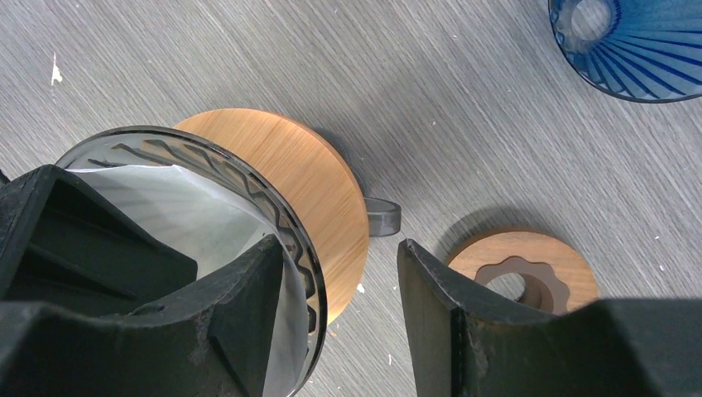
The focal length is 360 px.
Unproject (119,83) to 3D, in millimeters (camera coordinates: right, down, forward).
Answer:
(-168, -89, 262)

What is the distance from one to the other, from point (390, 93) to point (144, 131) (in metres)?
0.165

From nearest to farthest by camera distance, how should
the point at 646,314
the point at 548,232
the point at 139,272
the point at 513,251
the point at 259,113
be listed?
1. the point at 646,314
2. the point at 139,272
3. the point at 259,113
4. the point at 513,251
5. the point at 548,232

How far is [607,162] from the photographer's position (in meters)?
0.226

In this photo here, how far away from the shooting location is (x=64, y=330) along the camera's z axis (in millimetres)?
39

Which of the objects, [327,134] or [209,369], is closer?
[209,369]

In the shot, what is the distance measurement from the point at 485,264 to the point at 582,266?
2.25 inches

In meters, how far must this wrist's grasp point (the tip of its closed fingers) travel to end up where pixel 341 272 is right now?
0.023

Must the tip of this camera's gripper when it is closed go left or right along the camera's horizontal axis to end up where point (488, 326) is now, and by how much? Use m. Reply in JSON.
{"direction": "right", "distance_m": 0.026}

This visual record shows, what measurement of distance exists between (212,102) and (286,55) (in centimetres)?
6.4

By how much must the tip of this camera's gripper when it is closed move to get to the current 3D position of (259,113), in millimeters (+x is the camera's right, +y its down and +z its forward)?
(-35, -57, 7)

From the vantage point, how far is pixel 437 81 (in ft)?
0.756

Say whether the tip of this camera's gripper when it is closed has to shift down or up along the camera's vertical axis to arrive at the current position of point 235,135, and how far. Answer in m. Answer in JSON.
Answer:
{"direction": "up", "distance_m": 0.048}

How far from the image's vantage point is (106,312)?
0.387 ft

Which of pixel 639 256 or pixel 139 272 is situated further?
pixel 639 256

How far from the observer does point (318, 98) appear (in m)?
0.244

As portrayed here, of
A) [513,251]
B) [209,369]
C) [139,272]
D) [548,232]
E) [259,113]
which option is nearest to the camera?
[209,369]

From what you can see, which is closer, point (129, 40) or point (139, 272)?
point (139, 272)

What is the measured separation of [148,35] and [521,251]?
11.47 inches

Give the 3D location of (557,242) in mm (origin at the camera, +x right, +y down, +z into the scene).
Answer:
(129, 24, 217)

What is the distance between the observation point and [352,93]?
0.240 meters

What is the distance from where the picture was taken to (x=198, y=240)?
0.495ft

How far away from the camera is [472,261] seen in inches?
8.94

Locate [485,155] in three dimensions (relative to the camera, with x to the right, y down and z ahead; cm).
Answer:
(9.2, -3.2, 23.6)

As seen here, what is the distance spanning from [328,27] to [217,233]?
6.20 inches

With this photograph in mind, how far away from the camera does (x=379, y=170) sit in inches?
9.79

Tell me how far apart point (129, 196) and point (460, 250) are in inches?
7.26
